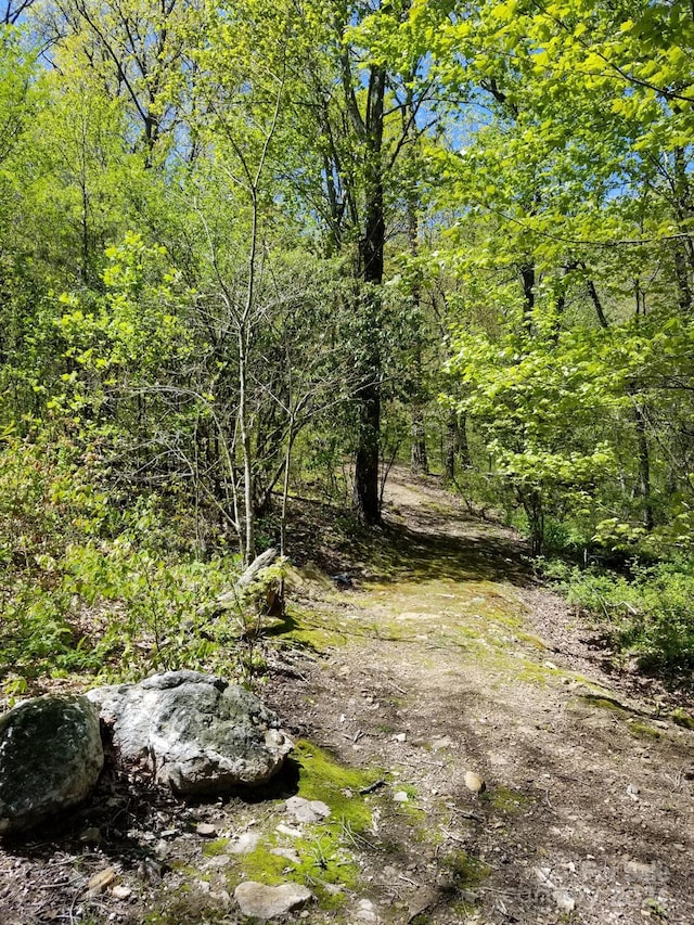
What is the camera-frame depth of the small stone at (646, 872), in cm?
259.4
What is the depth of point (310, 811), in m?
2.619
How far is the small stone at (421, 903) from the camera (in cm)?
222.9
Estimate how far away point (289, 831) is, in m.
2.432
